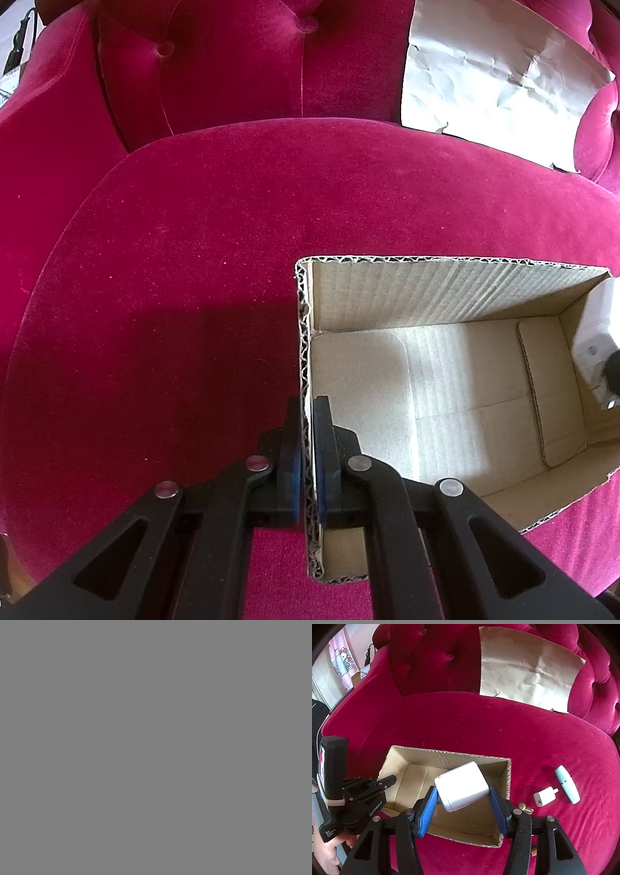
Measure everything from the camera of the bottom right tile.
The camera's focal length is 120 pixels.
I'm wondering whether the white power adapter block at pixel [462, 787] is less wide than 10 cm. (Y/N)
Y
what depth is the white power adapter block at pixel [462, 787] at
11.5 cm
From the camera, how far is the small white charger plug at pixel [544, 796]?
16.6 cm
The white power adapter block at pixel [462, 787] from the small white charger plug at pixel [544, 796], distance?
15.4 cm
